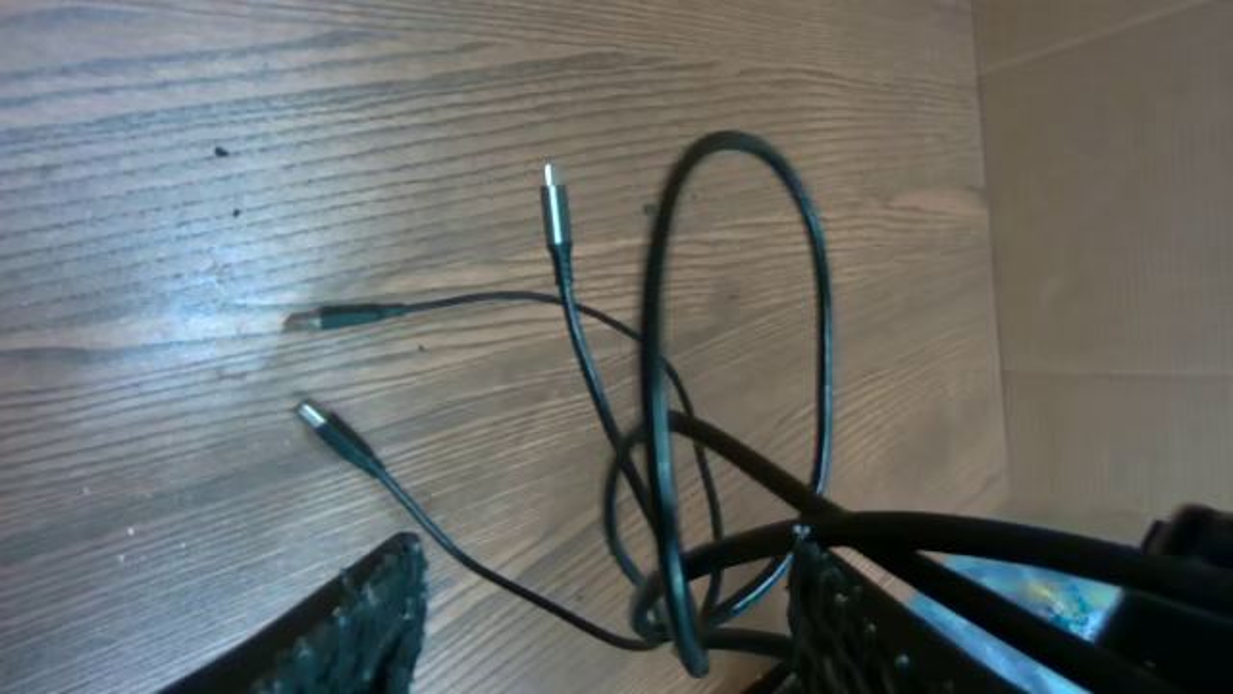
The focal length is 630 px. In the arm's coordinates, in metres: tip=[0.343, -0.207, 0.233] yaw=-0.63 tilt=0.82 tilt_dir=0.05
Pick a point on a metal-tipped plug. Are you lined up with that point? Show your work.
Metal-tipped plug: pixel (553, 203)
Going straight down, the gripper lands at: (273, 427)
Gap right in the image ≈ 0.148 m
Gap up in the image ≈ 0.126 m
Image right, in the arm's axes = (cos(yaw), sin(yaw)) = (cos(-0.63), sin(-0.63)) = (0.808, -0.589)
Image up, in the arm's axes = (-sin(yaw), cos(yaw)) = (0.589, 0.808)
Move = gap right * image right + gap up * image up = 0.148 * (0.808, -0.589) + 0.126 * (0.589, 0.808) = (0.194, 0.015) m
Goal = tip + move = (0.343, -0.207) + (0.194, 0.015) = (0.537, -0.192) m
Length of the move = sqrt(0.194^2 + 0.015^2) = 0.195 m
Lined up (within 0.02 m)? 0.195 >= 0.02, so no
